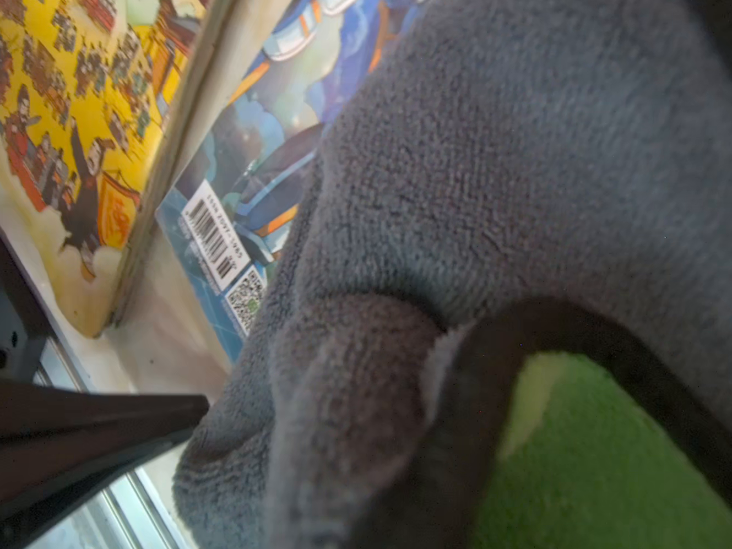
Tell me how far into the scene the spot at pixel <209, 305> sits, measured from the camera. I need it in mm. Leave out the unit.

142

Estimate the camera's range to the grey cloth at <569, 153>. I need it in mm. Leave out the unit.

63

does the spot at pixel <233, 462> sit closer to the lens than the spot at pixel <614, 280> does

No.

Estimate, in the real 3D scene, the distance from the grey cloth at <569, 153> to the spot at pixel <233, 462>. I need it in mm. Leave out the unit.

91

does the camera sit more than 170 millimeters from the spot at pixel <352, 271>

No.

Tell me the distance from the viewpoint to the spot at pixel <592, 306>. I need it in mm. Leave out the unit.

66

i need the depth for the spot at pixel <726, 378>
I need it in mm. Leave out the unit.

63

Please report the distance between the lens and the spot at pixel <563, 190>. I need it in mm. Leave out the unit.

65

